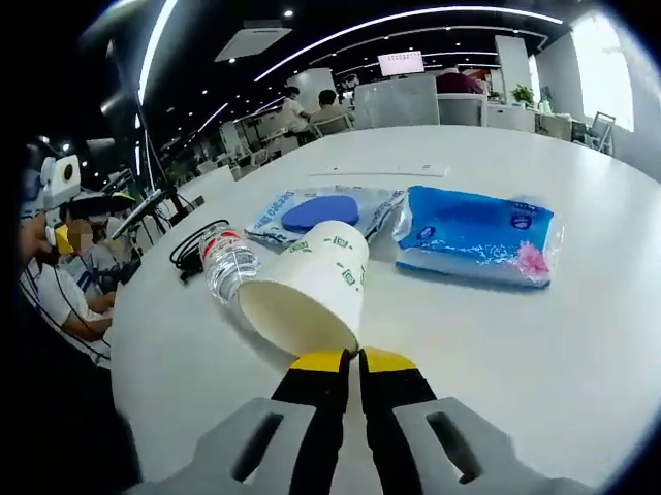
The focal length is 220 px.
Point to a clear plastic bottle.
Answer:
[225, 263]

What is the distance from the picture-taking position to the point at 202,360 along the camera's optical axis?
0.521 ft

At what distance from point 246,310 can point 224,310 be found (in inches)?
4.82

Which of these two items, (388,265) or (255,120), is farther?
(255,120)

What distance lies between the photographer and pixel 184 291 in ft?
0.842

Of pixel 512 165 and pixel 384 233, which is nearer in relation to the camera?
pixel 384 233

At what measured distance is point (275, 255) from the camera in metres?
0.264

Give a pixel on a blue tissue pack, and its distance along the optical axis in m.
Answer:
[475,245], 0.155 m

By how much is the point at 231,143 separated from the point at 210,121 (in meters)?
0.997

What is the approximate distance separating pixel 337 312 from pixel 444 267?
106 millimetres

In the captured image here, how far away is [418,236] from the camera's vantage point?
0.177 m

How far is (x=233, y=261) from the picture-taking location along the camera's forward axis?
0.173 metres

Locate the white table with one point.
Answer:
[537, 340]

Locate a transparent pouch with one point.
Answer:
(311, 211)

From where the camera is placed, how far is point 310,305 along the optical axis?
0.098m

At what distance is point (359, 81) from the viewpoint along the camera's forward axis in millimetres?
2573

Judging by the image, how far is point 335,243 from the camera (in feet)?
0.451

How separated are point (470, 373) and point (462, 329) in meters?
0.035

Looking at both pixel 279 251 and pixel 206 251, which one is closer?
pixel 206 251

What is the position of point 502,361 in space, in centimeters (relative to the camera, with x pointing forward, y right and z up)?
(10.7, 10.3, -7.3)

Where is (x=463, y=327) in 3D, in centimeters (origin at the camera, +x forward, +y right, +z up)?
(13.7, 8.3, -5.5)

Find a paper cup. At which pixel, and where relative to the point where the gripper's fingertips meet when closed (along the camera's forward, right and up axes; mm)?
[307,293], offset (-32, -30, 37)
